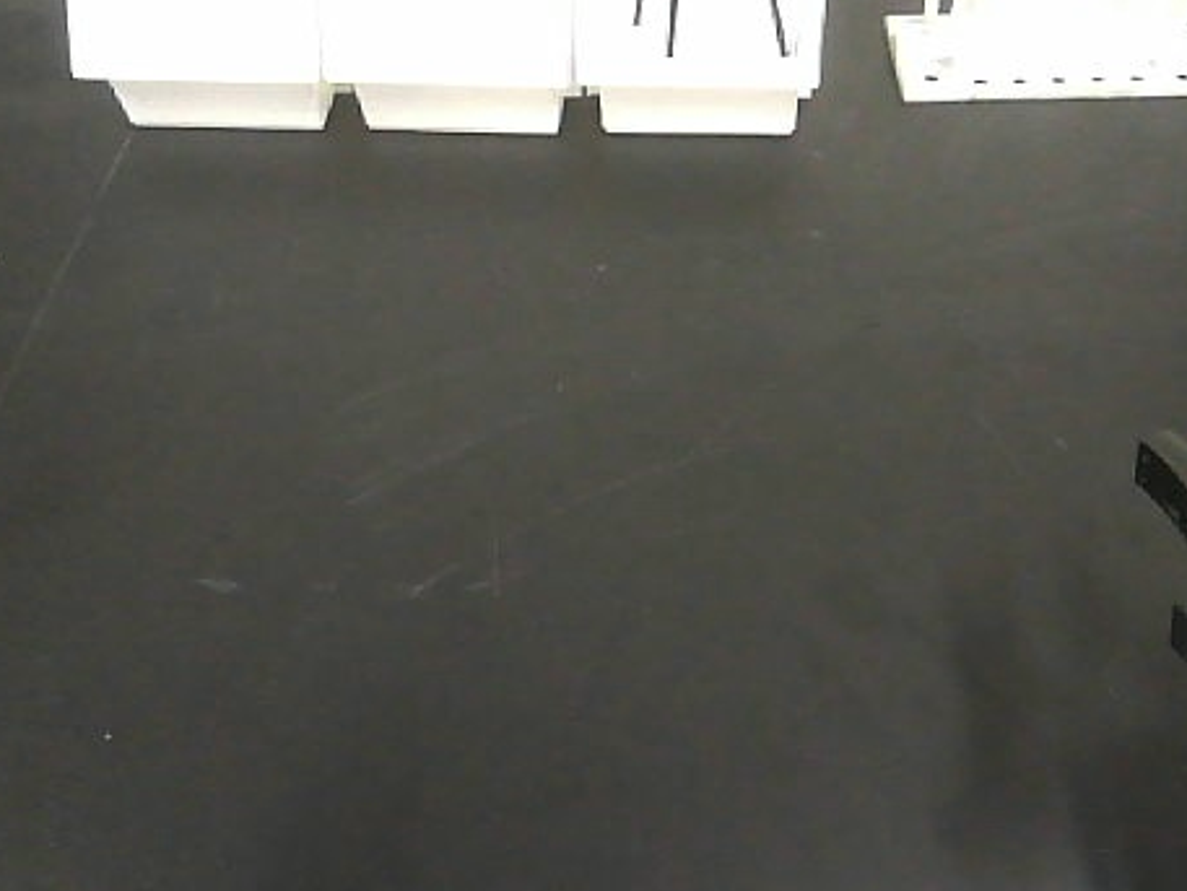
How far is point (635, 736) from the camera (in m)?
0.574
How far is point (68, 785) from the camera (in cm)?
55.8
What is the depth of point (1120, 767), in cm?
57.1
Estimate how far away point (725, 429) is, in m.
0.699
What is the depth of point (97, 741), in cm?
57.3
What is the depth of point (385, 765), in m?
0.565
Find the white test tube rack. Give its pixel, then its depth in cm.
(975, 37), 89.2 cm
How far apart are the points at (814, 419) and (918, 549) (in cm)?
10.3
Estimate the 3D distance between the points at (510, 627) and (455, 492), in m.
0.095
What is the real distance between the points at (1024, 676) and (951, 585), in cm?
5.8
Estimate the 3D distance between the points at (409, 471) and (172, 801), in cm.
19.9
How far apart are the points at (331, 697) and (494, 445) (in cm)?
16.4
